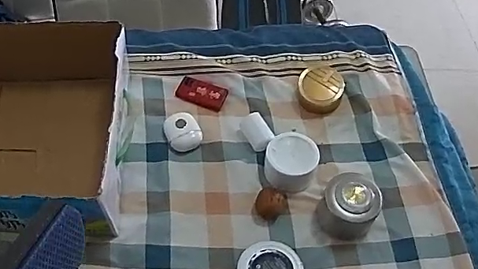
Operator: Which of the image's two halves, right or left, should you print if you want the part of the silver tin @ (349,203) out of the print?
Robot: left
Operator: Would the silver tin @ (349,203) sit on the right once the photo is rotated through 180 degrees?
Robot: no
